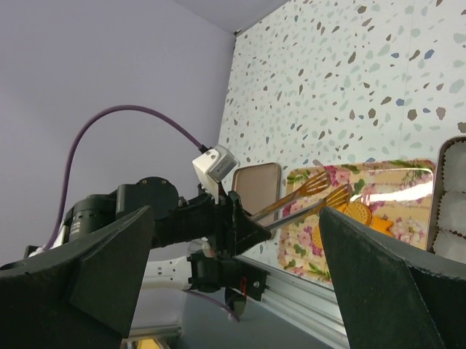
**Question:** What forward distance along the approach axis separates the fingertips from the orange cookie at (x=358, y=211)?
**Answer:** 18.3 cm.

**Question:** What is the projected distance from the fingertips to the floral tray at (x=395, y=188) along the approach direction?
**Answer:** 19.3 cm.

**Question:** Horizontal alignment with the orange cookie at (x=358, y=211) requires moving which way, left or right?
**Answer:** Right.

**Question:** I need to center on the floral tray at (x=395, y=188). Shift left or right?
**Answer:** Right.

